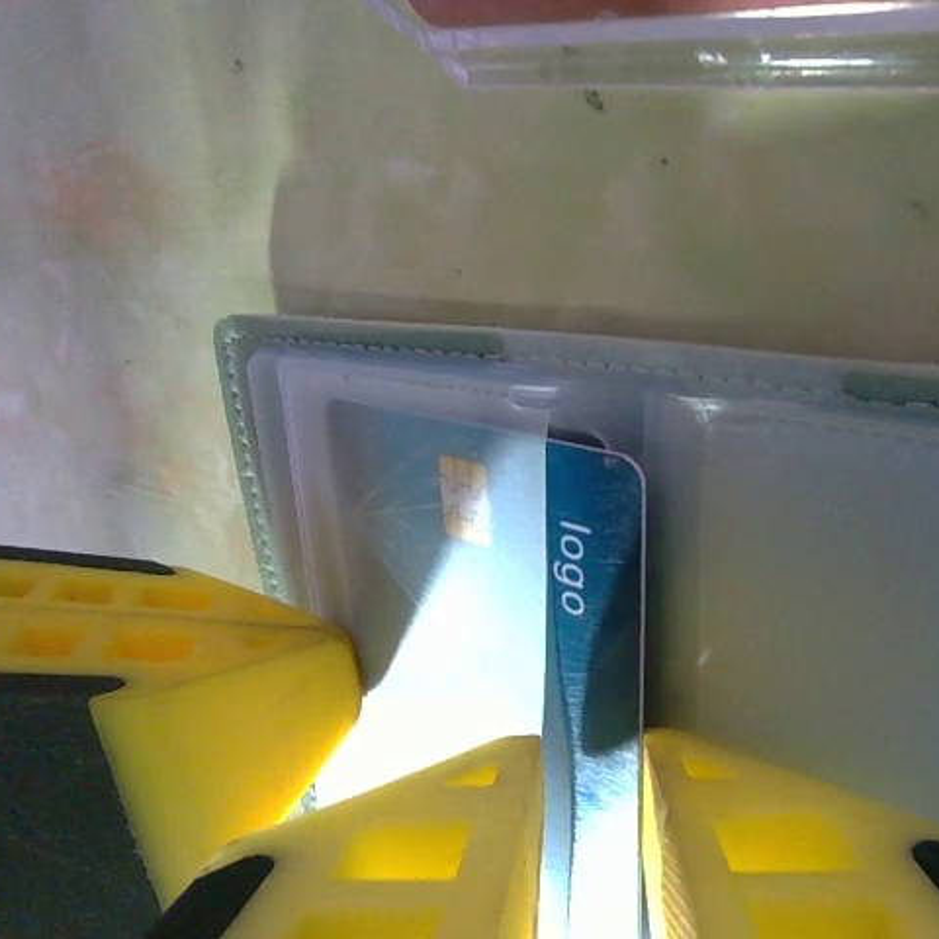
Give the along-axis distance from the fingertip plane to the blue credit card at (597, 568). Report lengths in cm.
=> about 0.5 cm
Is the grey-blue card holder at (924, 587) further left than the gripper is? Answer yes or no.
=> no
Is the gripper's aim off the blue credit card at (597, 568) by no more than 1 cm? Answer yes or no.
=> no
